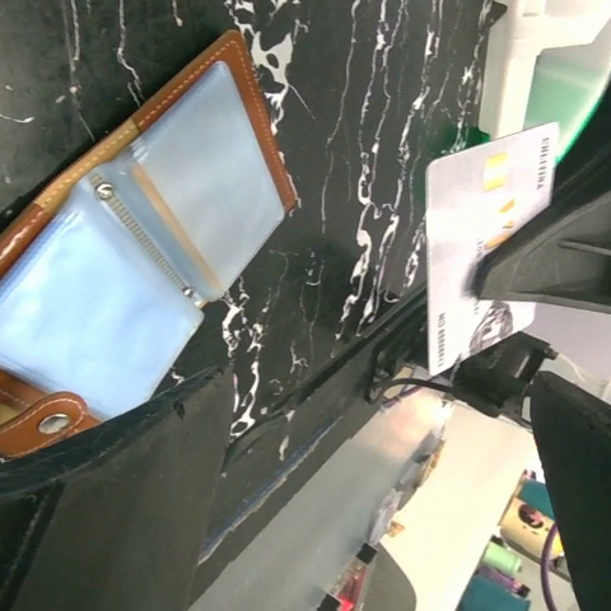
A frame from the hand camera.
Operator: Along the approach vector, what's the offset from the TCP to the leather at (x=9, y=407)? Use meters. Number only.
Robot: 0.016
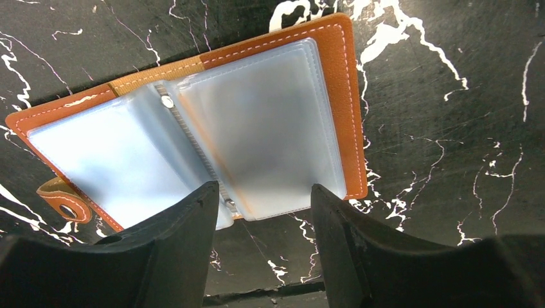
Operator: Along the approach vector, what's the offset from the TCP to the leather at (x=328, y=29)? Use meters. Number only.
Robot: 0.018
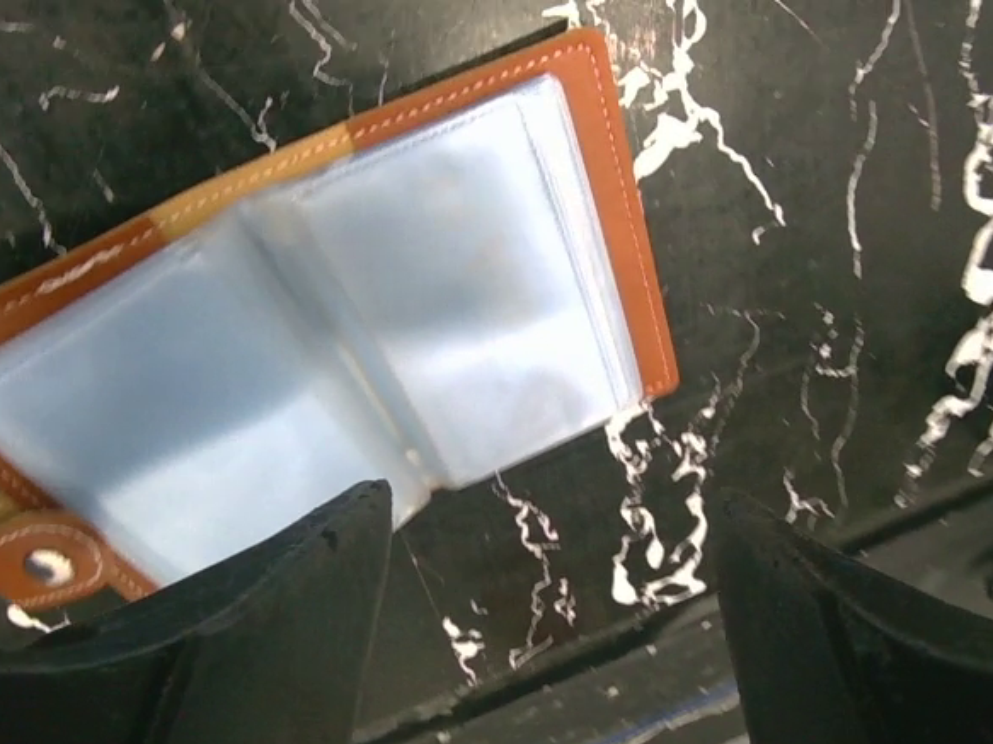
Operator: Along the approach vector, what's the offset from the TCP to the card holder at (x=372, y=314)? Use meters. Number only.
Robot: 0.044
